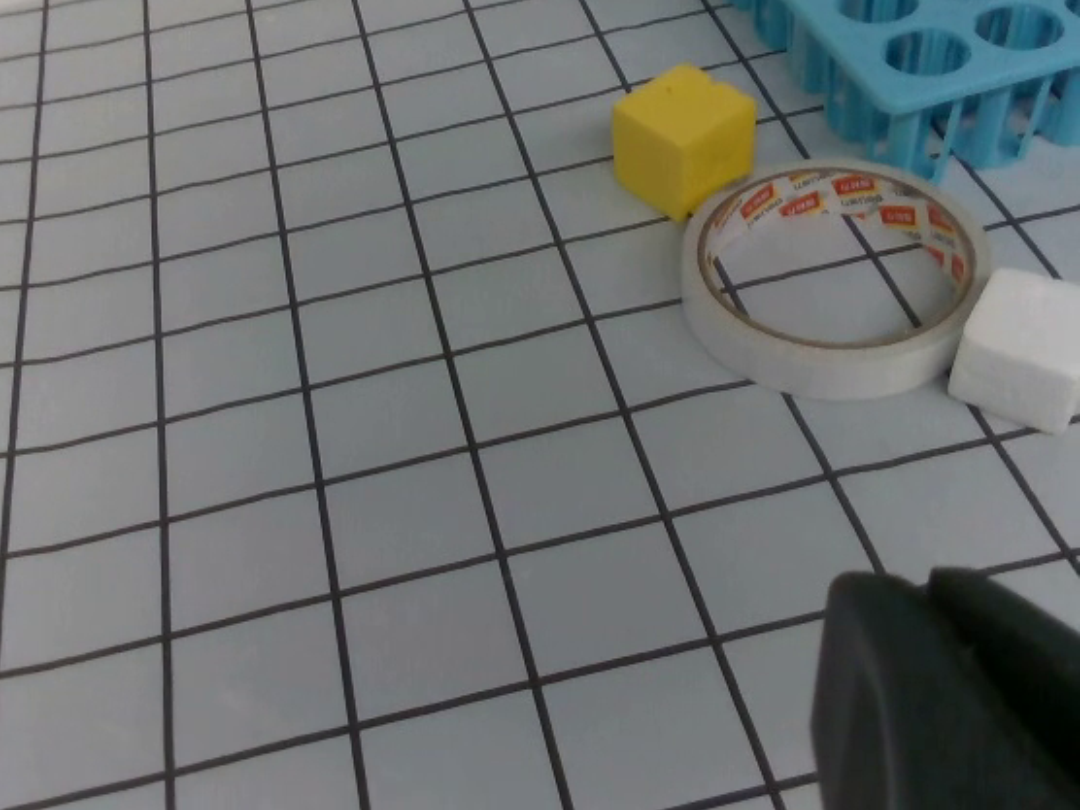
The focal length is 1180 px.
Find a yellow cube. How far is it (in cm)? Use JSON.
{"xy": [684, 131], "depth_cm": 41.7}
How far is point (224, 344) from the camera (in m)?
0.430
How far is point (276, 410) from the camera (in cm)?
40.4
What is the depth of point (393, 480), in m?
0.376
